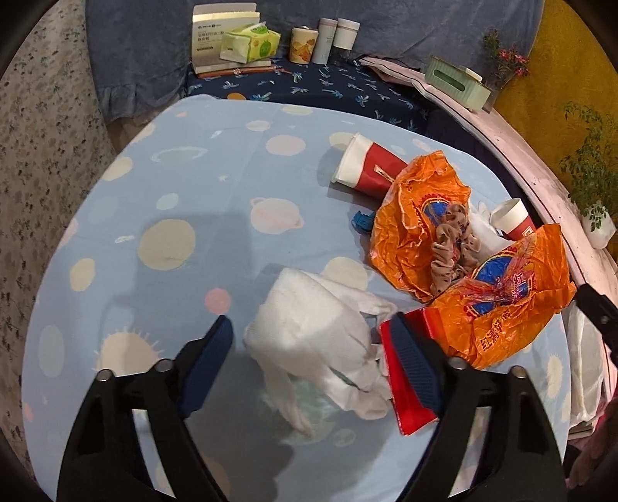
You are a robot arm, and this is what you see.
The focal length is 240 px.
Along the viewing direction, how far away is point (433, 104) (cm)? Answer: Roughly 59.6 centimetres.
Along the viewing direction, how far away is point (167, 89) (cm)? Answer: Roughly 50.6 centimetres.
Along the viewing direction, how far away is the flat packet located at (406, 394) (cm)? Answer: Roughly 12.2 centimetres.
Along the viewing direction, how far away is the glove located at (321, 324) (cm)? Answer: Roughly 12.7 centimetres.
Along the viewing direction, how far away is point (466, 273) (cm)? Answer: Roughly 17.4 centimetres.
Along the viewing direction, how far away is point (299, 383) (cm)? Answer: Roughly 13.1 centimetres.
